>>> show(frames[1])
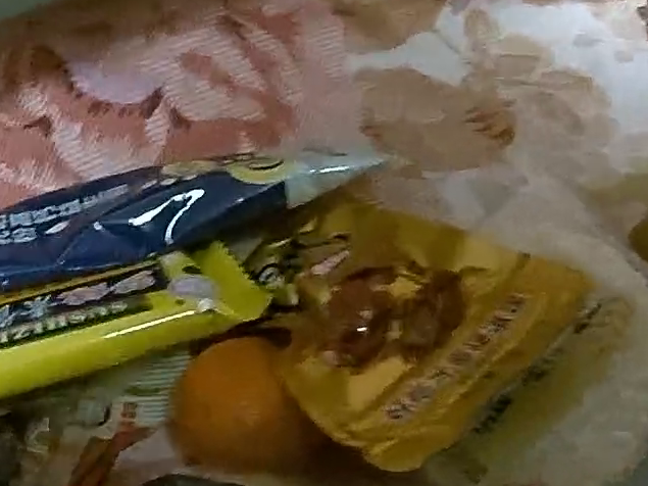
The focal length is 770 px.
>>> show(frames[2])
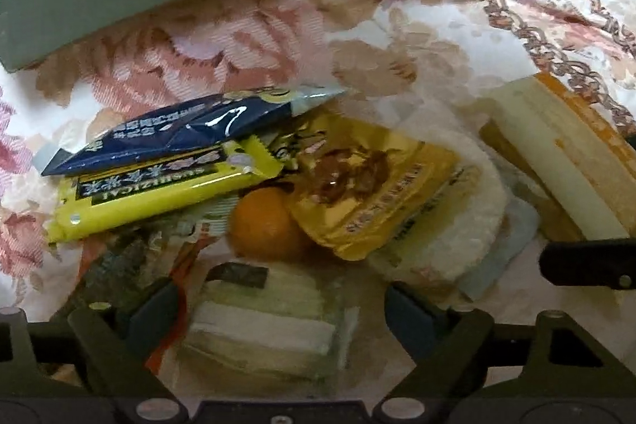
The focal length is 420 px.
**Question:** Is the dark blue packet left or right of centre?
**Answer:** left

